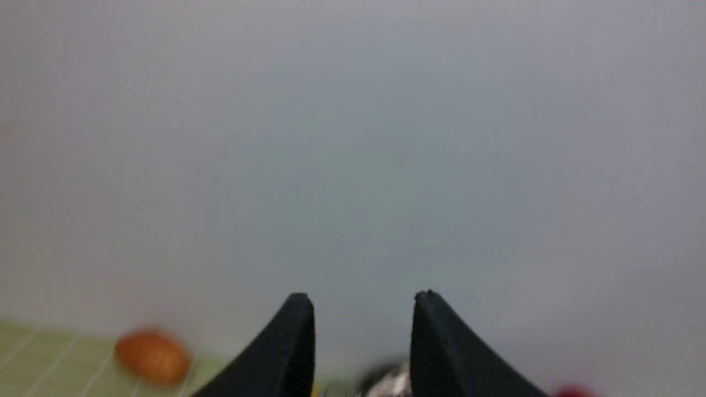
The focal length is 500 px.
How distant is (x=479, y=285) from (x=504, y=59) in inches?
8.42

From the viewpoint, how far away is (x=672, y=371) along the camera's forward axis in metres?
0.534

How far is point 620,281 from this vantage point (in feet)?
1.574

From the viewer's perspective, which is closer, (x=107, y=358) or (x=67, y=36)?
(x=67, y=36)

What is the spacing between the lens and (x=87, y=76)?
15.70 inches

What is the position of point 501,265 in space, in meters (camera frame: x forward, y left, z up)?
(0.476, -0.139, -0.058)

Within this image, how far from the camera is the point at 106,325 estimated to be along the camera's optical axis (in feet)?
1.664

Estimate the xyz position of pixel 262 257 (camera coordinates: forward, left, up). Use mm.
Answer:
(469, 88, -50)

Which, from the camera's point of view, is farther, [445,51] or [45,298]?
[45,298]

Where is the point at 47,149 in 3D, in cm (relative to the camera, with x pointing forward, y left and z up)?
(42.3, 26.0, 4.7)

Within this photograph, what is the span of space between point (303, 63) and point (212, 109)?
0.084 meters

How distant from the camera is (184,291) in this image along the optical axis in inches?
19.19

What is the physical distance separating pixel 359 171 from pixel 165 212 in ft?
0.584

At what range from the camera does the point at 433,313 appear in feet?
0.335

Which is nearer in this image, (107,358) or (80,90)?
(80,90)

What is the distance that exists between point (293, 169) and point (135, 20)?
16.6cm

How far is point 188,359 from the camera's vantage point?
0.520 metres

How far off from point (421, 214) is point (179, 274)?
237 millimetres

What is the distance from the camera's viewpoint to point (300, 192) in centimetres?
44.0

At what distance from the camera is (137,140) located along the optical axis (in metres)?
0.420

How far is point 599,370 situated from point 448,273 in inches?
8.22
